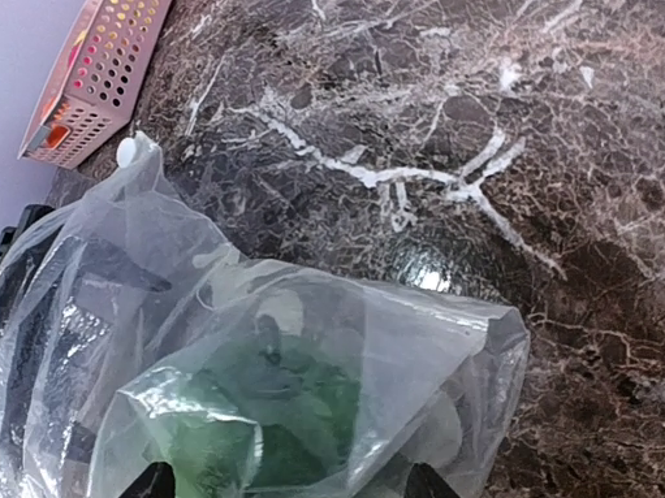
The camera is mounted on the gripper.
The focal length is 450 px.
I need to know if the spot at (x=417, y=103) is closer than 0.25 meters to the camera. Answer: Yes
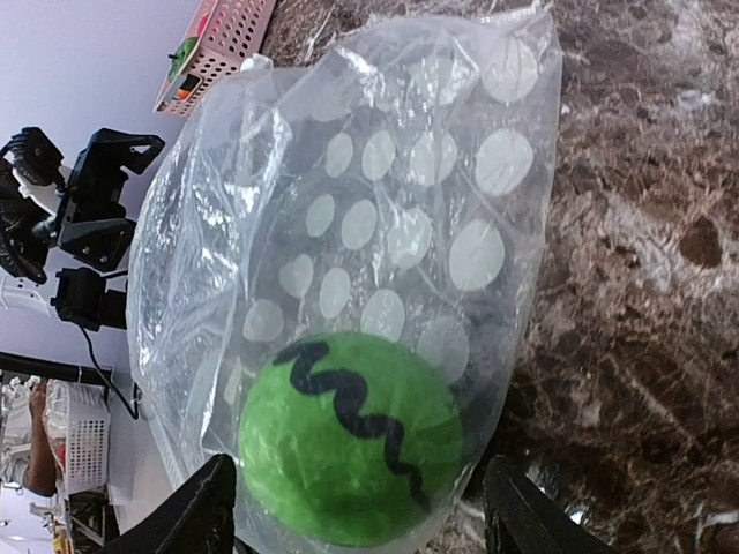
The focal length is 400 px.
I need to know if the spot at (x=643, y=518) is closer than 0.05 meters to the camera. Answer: No
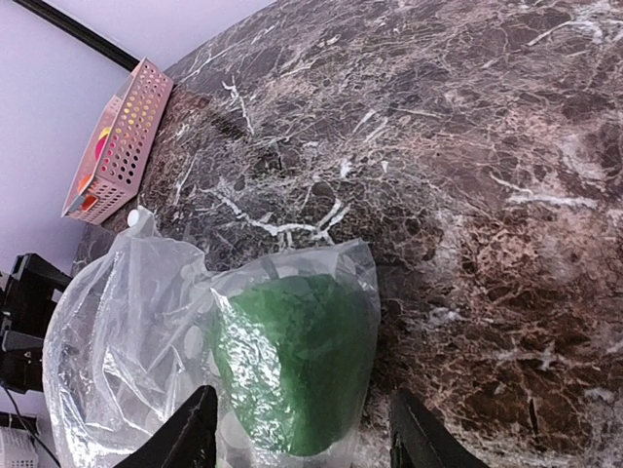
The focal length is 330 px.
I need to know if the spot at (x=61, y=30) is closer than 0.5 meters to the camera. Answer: No
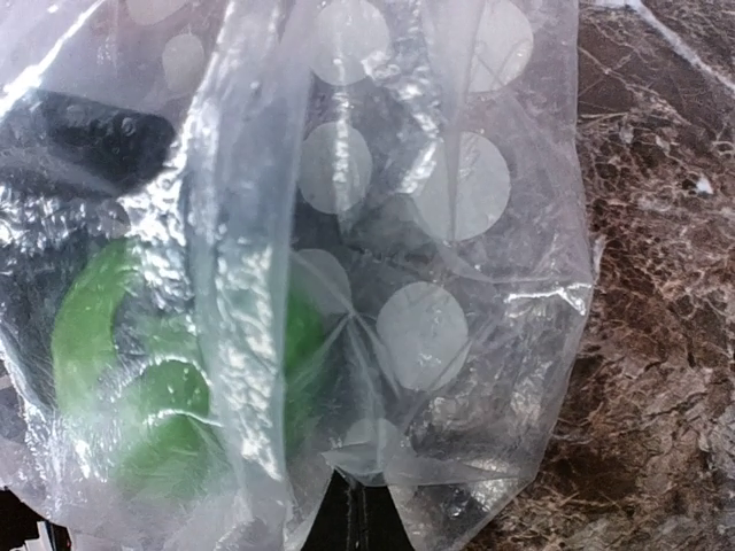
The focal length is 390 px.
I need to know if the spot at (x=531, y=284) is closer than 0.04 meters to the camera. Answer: No
